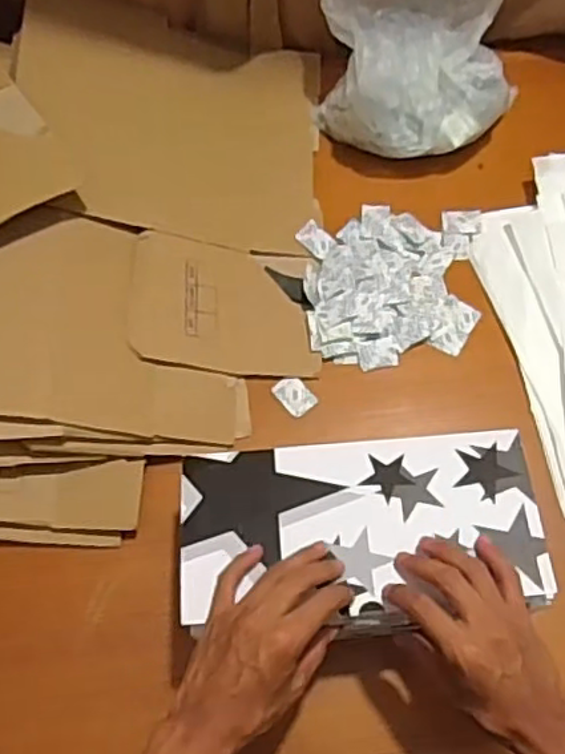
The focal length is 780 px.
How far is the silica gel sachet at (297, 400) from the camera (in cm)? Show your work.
Edge pixels: (280, 380), (309, 412)
True size ~ 4.2 cm
Size in pixels = sqrt((309 - 280)**2 + (412 - 380)**2) = 43 px
Distance = focal length * true size / size in pixels = 780 * 4.2 / 43 = 76.2 cm
